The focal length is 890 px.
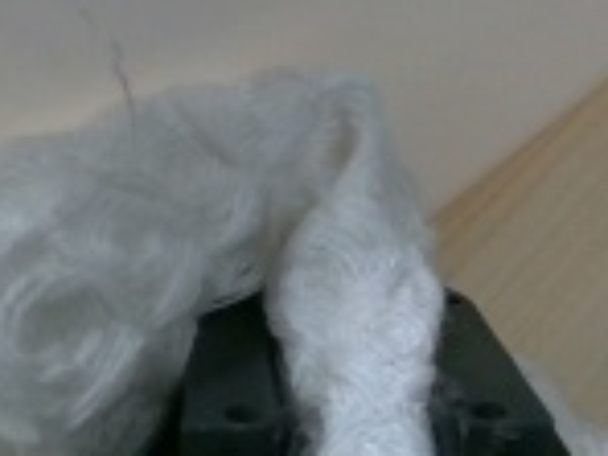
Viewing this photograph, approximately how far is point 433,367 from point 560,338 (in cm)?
7.2

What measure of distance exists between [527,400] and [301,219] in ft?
0.09

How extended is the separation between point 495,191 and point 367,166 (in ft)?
0.27

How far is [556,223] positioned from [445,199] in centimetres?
2.1

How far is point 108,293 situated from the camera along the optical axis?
8.2 cm

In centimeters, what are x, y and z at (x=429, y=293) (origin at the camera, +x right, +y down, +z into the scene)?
(1.2, 0.7, 9.0)

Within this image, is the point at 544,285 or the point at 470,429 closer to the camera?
the point at 470,429

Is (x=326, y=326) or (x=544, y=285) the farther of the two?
(x=544, y=285)

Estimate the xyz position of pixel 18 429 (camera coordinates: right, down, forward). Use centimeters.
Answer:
(-2.6, 1.8, 7.9)

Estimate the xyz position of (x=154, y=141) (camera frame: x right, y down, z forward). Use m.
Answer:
(-0.015, -0.008, 0.088)

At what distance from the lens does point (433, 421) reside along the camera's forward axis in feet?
0.27

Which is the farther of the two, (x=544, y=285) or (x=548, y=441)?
(x=544, y=285)

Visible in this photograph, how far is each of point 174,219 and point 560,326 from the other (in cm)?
8.9

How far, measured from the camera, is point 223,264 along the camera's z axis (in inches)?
3.56

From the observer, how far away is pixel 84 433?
83mm

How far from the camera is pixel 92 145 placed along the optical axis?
8.7 centimetres

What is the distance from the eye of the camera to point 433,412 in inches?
3.22

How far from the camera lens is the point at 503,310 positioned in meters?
0.16

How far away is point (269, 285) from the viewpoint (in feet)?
0.30

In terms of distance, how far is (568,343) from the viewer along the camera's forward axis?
0.15 metres

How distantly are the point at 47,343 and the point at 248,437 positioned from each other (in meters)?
0.02
